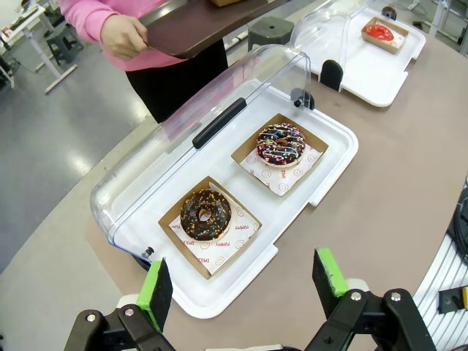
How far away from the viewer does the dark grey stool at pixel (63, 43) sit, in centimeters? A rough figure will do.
245 cm, roughly.
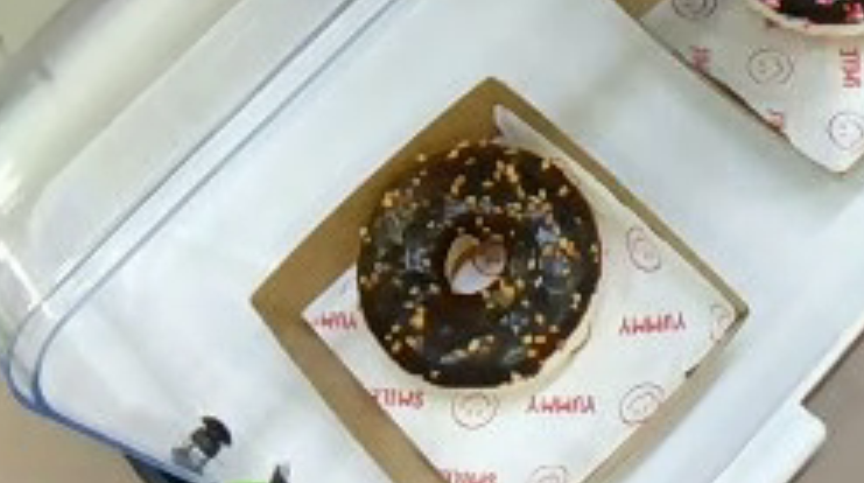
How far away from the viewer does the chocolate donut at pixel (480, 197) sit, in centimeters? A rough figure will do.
47 cm, roughly.
